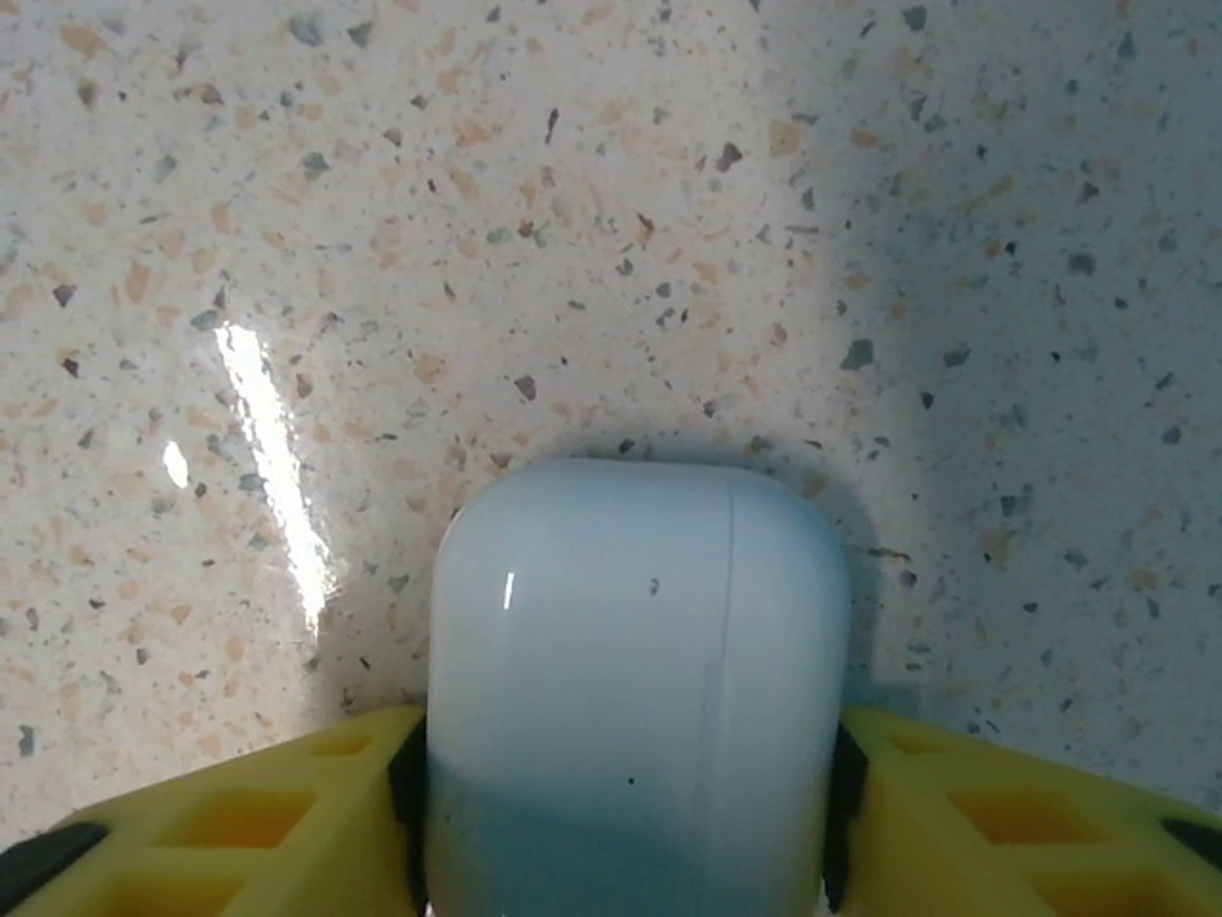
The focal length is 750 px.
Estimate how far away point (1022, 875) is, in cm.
5.5
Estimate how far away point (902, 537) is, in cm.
9.2
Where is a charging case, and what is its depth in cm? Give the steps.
Location: (642, 619)
Endpoints: (430, 687), (839, 693)
Apparent span = sqrt((839 - 430)^2 + (693 - 687)^2) = 409 px
Actual span: about 4.3 cm
Distance from the camera = focal length * actual span / apparent span = 750 * 4.3 / 409 = 7.9 cm
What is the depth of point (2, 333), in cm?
8.7
